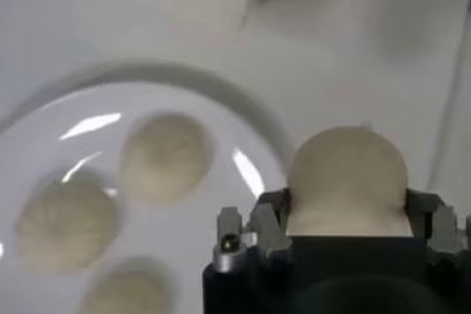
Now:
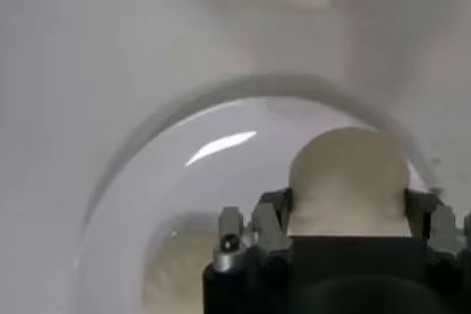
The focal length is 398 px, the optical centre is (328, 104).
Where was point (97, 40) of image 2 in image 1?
out of view
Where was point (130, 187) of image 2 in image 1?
[31, 138]
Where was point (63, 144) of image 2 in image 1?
out of view
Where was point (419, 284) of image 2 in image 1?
on the gripper
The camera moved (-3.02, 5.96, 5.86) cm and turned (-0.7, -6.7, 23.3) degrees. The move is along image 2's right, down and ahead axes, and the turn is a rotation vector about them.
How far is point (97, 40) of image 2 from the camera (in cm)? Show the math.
Match in image 1: out of view, so can't triangulate
Estimated depth ≈ 39.2 cm
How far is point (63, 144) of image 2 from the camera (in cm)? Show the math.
Match in image 1: out of view, so can't triangulate
Estimated depth ≈ 37.7 cm
